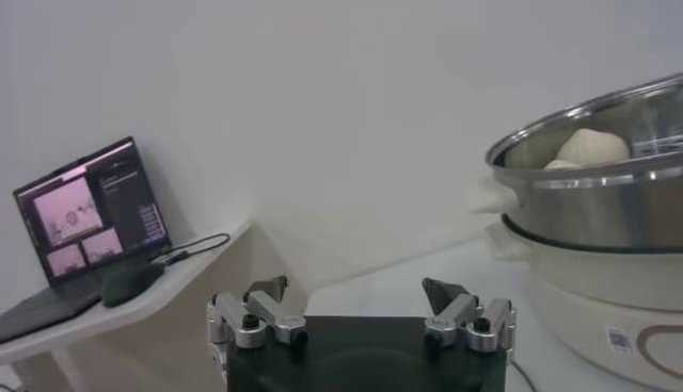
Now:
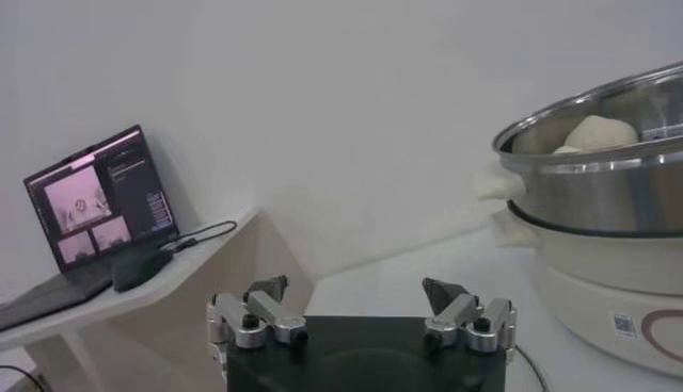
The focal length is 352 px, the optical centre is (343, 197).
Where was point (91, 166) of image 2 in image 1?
[82, 178]
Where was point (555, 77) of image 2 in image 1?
[547, 89]
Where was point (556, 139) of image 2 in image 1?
[548, 152]
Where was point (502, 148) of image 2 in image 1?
[494, 162]
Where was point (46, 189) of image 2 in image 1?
[36, 201]
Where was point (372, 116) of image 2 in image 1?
[367, 128]
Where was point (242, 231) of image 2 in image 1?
[236, 244]
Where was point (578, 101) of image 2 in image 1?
[570, 114]
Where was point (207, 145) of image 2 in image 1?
[201, 157]
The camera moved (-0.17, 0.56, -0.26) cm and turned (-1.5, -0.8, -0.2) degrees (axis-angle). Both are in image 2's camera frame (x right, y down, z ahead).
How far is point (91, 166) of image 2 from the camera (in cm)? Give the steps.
Same point in image 1: (82, 178)
Lens distortion: small
Corrected for the turn = (82, 178) rotated by (1.5, 0.8, 0.2) degrees = (89, 168)
Disparity in x = 89 - 91 = -2 px, too small to triangulate
Estimated depth ≈ 78.3 cm
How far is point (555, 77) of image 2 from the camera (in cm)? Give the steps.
Same point in image 1: (547, 89)
Lens distortion: small
Corrected for the turn = (547, 89) rotated by (1.5, 0.8, 0.2) degrees = (556, 79)
Disparity in y = 79 - 77 = 2 px, too small to triangulate
Estimated depth ≈ 60.4 cm
